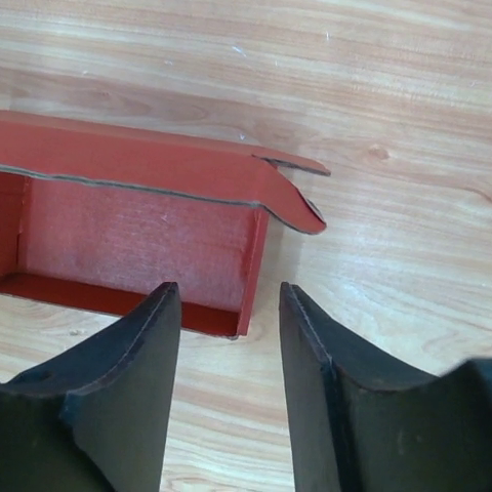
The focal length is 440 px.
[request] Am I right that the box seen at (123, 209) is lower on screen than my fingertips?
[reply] no
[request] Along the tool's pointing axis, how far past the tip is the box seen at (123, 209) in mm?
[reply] 70 millimeters
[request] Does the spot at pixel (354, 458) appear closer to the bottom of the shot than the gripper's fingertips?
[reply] yes
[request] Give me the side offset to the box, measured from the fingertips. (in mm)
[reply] left: 47 millimeters
